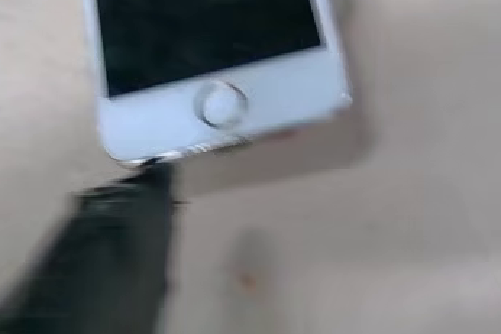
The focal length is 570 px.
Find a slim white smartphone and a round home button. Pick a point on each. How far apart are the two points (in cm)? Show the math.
Slim white smartphone: at (213, 26), depth ≈ 12.9 cm
Round home button: at (220, 103), depth ≈ 12.5 cm
Gap in the image plane ≈ 1.8 cm
Depth gap = 12.9 − 12.5 = 0.4 cm
Straight-line distance = √(gap in the image plane² + depth gap²) = √(1.8² + 0.4²) = 1.8 cm
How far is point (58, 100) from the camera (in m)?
0.140
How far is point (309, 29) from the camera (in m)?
0.128
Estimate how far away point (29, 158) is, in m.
0.138
